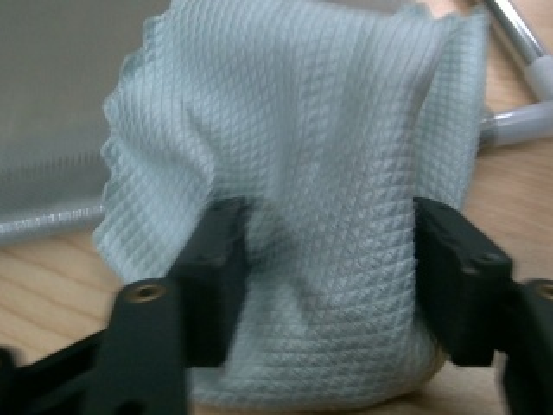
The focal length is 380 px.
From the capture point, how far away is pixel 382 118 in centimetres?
8.4

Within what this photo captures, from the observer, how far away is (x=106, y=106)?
0.130 meters

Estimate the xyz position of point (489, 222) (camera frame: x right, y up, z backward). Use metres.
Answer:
(0.063, -0.004, -0.107)

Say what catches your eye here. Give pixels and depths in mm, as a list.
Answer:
- pale blue-green cloth (311,130): 91 mm

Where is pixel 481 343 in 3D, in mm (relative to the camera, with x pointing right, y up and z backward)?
(39, -26, -69)

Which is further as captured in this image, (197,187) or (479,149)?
(479,149)

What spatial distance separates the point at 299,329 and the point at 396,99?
56mm

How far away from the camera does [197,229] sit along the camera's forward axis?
8.3cm

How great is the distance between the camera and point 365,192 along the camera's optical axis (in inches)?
3.27

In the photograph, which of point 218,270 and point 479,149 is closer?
point 218,270

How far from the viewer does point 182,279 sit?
2.75 inches

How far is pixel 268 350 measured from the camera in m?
0.082

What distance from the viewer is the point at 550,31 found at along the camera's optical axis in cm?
14.3

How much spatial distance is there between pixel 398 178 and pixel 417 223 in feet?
0.038

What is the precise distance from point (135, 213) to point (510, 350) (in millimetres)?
94

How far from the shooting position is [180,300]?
0.213 ft

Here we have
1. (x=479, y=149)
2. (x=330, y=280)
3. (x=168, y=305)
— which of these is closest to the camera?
(x=168, y=305)

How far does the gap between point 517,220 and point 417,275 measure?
0.163 ft
